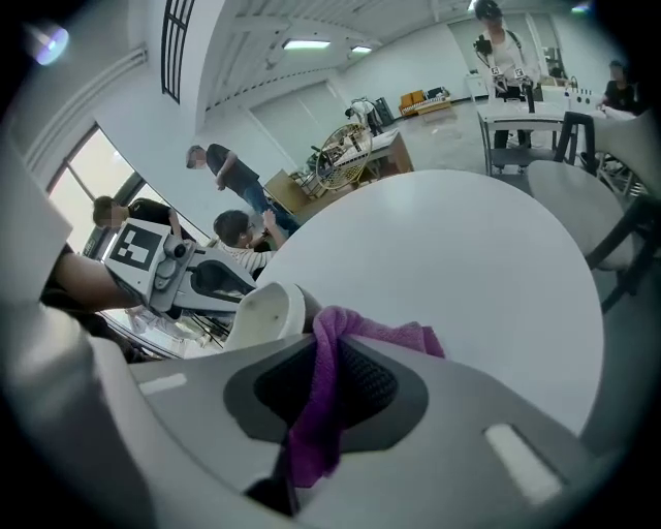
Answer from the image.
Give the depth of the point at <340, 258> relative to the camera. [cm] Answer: I'd estimate 24.0 cm.
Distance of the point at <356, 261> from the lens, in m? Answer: It's roughly 0.212 m from the lens.
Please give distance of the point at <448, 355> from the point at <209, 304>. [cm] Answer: That's roughly 24.9 cm.
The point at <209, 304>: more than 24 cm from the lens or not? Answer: No.
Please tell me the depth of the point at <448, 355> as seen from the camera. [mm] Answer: It's 88 mm away.
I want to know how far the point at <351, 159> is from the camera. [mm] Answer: I'd say 1293 mm.
